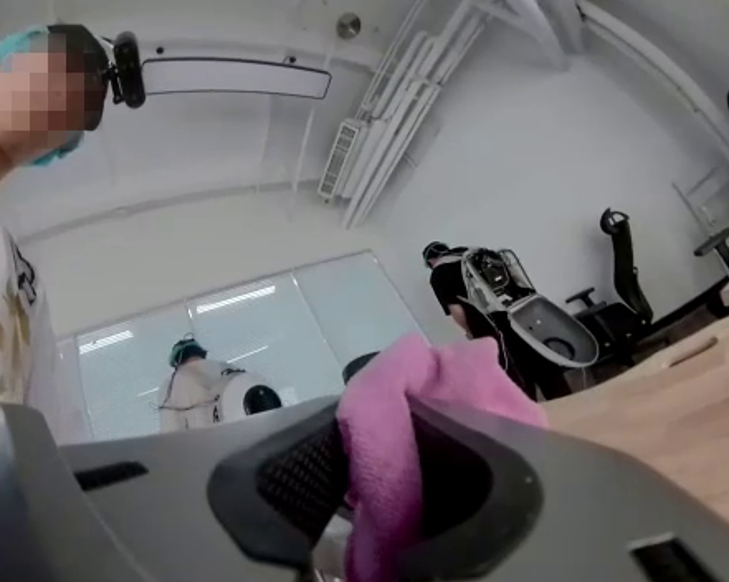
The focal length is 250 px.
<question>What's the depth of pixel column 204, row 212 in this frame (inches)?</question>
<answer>~99.6 inches</answer>
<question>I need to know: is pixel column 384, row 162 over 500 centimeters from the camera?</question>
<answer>no</answer>
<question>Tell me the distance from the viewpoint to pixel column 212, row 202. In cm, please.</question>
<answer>~262.2 centimeters</answer>
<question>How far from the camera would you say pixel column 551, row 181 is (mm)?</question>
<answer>~1527 millimeters</answer>
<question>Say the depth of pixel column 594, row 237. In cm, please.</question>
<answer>~139.1 centimeters</answer>
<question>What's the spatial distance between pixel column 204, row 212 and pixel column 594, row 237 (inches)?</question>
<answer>~147.2 inches</answer>
